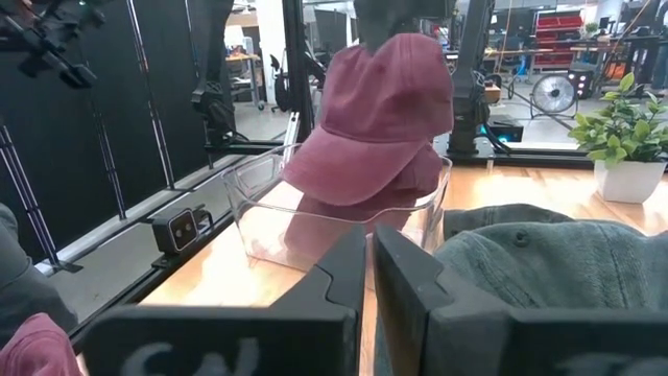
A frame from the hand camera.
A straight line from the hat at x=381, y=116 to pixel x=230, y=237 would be 295mm long.
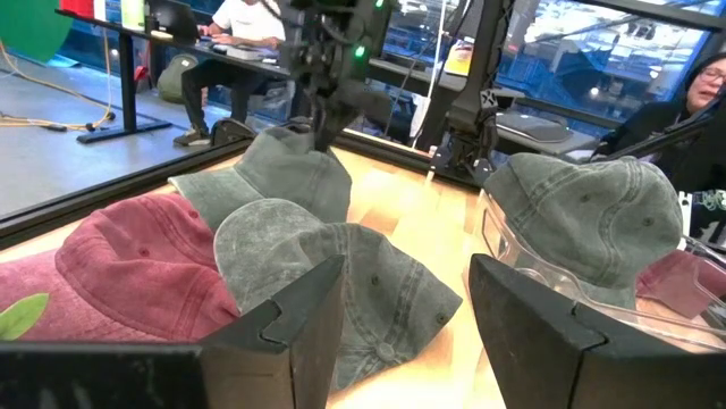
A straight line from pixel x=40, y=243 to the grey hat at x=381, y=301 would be 314mm long.
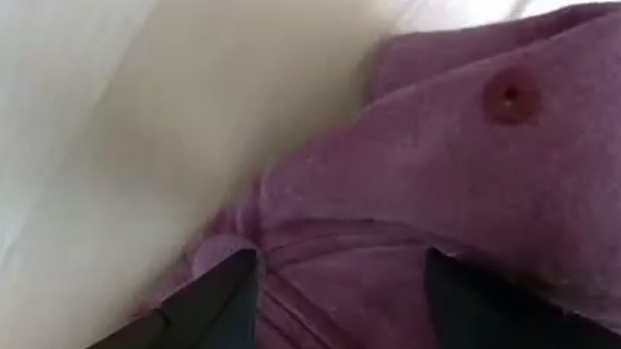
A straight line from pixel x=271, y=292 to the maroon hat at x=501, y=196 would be 56mm long.
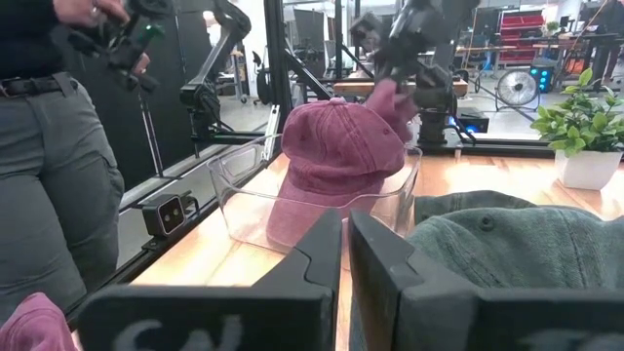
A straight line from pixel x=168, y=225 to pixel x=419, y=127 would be 567mm long.
